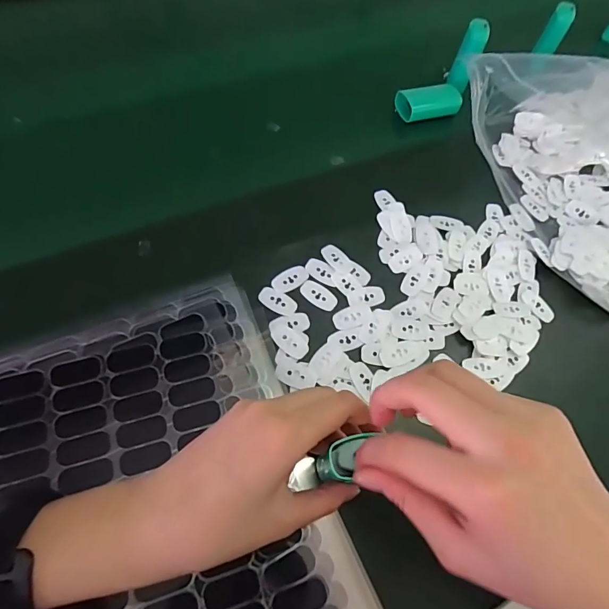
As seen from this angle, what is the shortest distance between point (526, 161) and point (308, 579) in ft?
1.327

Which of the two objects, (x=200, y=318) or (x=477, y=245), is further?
(x=477, y=245)

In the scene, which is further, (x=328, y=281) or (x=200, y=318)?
(x=328, y=281)

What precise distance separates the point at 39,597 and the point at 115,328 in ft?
0.532

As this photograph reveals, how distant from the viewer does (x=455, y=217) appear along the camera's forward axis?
1.228 feet

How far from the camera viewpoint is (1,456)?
0.801 feet

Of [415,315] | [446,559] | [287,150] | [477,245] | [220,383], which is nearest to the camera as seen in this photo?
[446,559]

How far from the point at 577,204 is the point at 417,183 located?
153 millimetres

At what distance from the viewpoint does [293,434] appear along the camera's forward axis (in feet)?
0.644

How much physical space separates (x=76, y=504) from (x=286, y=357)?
153 mm

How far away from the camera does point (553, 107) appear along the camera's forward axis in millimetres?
429

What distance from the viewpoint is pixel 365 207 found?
364mm

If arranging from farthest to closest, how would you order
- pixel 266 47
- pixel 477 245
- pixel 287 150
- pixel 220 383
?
pixel 266 47
pixel 287 150
pixel 477 245
pixel 220 383

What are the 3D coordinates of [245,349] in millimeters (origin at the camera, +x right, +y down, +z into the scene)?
(-43, 32, 296)

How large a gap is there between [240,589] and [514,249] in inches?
13.06

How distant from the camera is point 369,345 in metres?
0.312

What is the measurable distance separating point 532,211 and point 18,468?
1.466 feet

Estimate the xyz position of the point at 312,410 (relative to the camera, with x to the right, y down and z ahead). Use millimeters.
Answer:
(4, 54, 207)

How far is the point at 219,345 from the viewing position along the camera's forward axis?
0.291m

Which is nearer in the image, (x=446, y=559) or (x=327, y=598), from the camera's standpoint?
(x=446, y=559)

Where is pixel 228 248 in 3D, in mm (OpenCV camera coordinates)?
(-62, -45, 333)

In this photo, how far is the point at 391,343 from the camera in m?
0.314

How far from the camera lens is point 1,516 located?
196 mm
